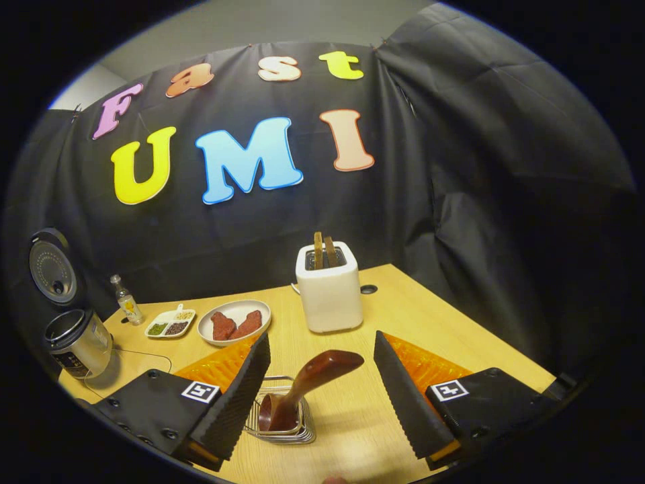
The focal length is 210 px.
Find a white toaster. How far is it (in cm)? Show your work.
Location: (330, 288)
Endpoints: (299, 291), (358, 282)
Apparent span = √((358 - 299)² + (291 - 282)²) = 60 px
True span ≈ 11.1 cm
Depth = focal length × true span / apparent span = 210 × 11.1 / 60 = 38.9 cm
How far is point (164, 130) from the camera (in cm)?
54.3
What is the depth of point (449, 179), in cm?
64.6
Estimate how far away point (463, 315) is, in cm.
35.2
